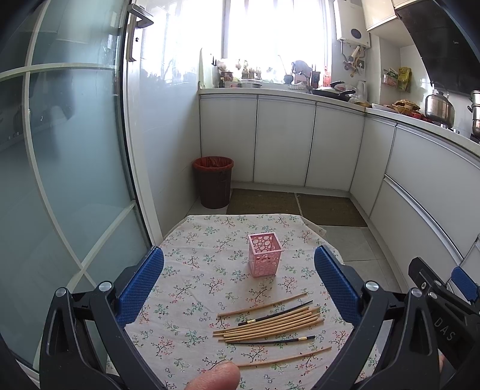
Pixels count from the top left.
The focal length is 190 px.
If this photo were flipped upside down, would the flat cabinet doors at pixel column 283, row 141 appear below the thin bamboo chopsticks at pixel column 270, row 325? Answer in JSON.
=> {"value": "yes"}
Is it correct to say that the thin bamboo chopsticks at pixel column 270, row 325 sits farther from the camera than the flat cabinet doors at pixel column 283, row 141? Answer in JSON.
=> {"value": "no"}
